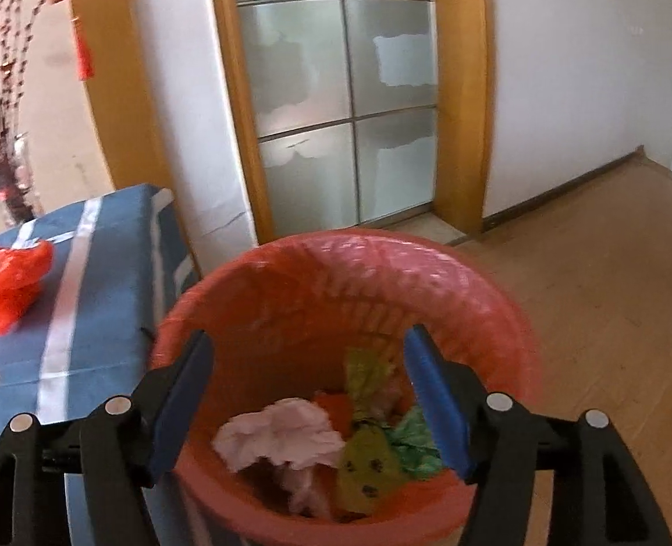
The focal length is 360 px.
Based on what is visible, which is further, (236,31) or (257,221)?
(257,221)

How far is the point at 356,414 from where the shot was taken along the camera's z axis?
355 millimetres

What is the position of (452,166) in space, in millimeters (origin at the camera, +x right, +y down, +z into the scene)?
(540, -478, 1538)

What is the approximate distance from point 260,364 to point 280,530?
21.7 cm

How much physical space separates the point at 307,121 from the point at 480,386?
4.382 feet

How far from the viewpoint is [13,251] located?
24.0cm

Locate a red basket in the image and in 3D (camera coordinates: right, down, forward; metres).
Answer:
(427, 521), at (0.047, 0.124, 0.143)

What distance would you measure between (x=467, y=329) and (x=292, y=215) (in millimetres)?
1239

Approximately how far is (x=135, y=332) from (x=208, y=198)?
790 mm

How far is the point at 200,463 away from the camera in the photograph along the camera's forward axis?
176mm

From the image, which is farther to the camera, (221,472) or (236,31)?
(236,31)

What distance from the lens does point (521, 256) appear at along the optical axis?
150.1 centimetres

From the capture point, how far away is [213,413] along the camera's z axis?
26.8 centimetres

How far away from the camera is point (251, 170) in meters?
0.95

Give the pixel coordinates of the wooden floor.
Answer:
[630, 270]

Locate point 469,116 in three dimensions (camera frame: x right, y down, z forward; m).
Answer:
(0.569, -0.636, 1.321)

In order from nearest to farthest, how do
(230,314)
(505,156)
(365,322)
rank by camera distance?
(230,314), (365,322), (505,156)

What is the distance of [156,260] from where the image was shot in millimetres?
375

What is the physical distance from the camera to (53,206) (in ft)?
2.46
